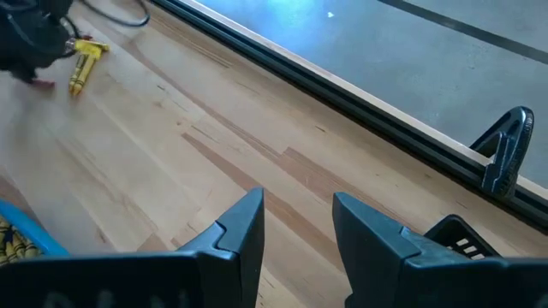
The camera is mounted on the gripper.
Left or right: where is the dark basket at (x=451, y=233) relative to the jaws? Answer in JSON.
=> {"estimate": "right"}
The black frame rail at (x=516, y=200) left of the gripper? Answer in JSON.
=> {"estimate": false}
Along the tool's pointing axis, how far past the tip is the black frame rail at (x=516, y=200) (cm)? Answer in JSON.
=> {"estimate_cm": 12.4}
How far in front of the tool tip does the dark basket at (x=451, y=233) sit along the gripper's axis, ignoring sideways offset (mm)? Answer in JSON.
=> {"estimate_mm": 87}
